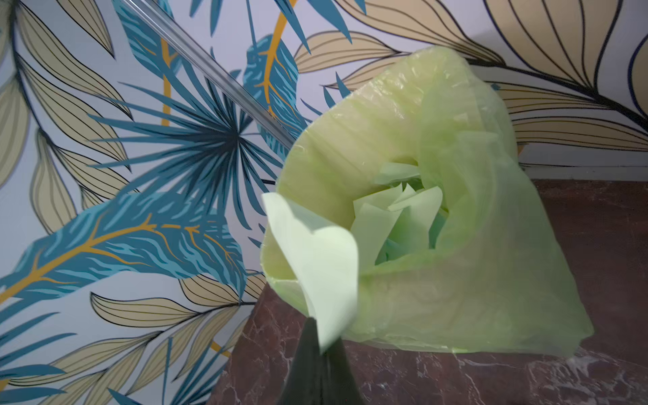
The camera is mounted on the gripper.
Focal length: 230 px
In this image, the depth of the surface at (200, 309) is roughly 61 centimetres.
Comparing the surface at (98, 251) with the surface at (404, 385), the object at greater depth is the surface at (98, 251).
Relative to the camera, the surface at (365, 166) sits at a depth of 34 centimetres.
